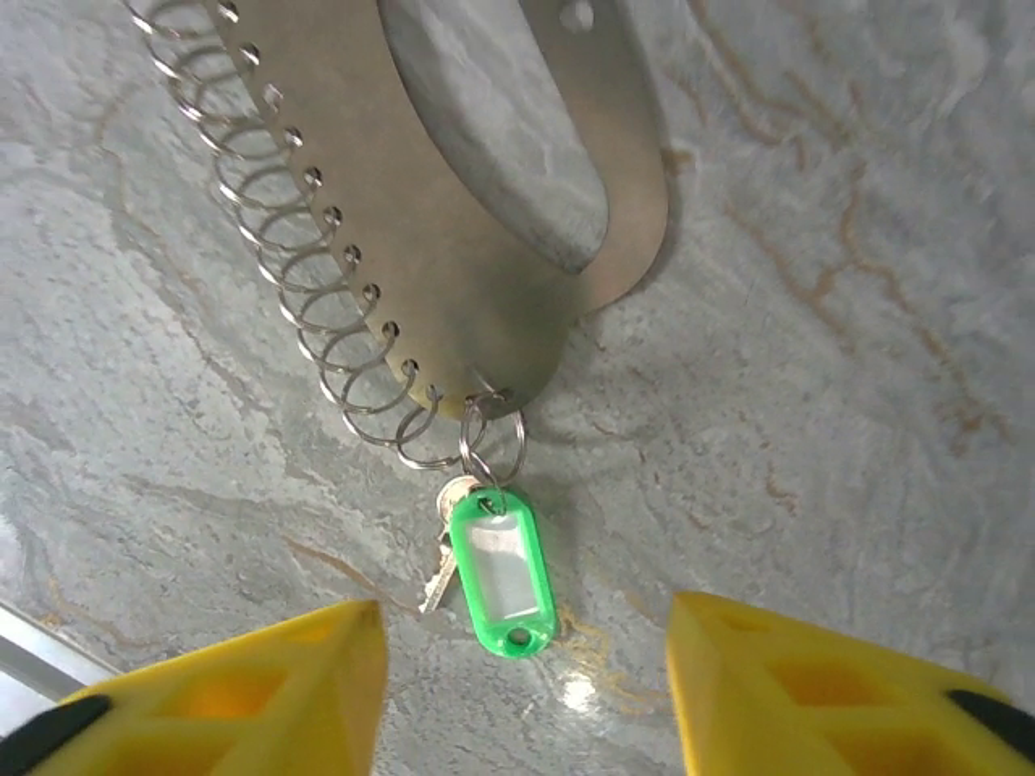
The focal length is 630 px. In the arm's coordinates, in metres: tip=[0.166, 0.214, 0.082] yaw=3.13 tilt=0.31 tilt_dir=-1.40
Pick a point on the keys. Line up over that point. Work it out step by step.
Keys: pixel (445, 569)
Going straight down, the gripper lands at: (540, 488)
Error right in the image ≈ -0.026 m
Error up in the image ≈ -0.022 m
Image right, in the arm's axes = (cos(yaw), sin(yaw)) = (cos(3.13), sin(3.13)) = (-1.000, 0.012)
Image up, in the arm's axes = (-sin(yaw), cos(yaw)) = (-0.012, -1.000)
Move = error right · image right + error up · image up = -0.026 · (-1.000, 0.012) + (-0.022) · (-0.012, -1.000) = (0.026, 0.022) m
New position = tip + move = (0.166, 0.214) + (0.026, 0.022) = (0.192, 0.236) m
Length of the move = √(0.026² + 0.022²) = 0.034 m
Lined up to begin with (within 0.02 m)? 0.034 ≥ 0.02, so no
